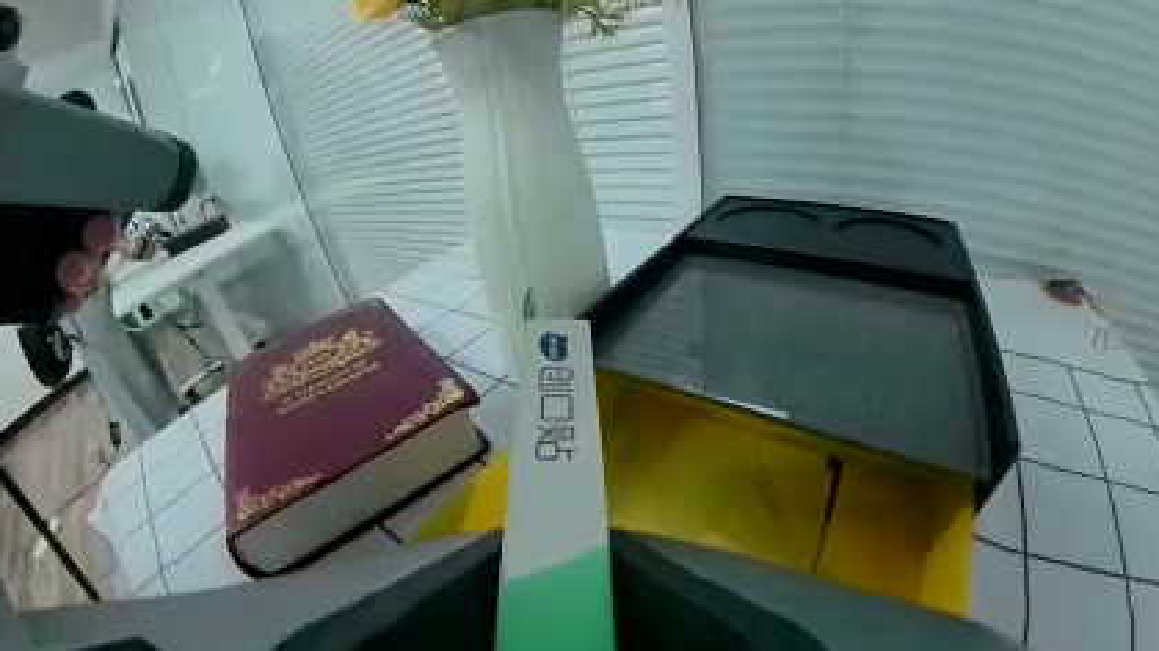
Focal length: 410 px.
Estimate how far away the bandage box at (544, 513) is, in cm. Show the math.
Physical span ≈ 2.4 cm
Edges: (506, 513), (605, 513)
Apparent span = 605 − 506 = 99 px
Depth = focal length × physical span / apparent span = 410 × 2.4 / 99 = 9.9 cm
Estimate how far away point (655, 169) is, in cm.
52.0
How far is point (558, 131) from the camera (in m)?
0.225
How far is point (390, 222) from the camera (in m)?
0.911
